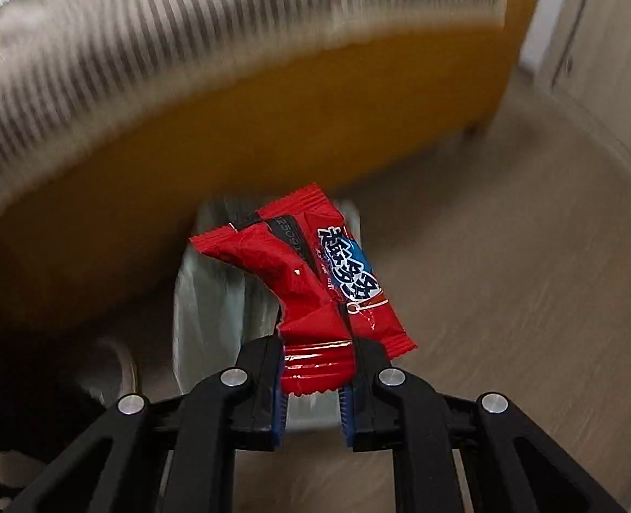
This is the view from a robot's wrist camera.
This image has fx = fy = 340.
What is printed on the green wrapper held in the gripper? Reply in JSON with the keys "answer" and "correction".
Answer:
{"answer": "White characters on a blue patch", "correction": "The wrapper is red, not green"}
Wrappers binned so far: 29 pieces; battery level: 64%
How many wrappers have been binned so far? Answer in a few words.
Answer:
29 pieces
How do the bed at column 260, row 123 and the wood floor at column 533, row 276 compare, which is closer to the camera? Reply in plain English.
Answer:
I'd say the bed.
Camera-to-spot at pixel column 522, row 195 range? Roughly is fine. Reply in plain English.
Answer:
The depth is 67 centimetres.
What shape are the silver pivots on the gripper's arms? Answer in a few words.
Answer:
Round, like small discs
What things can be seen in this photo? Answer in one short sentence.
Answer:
A black gripper holding a red wrapper, a bin with a pale liner, a bed with a striped cover, and a brown floor are in view.
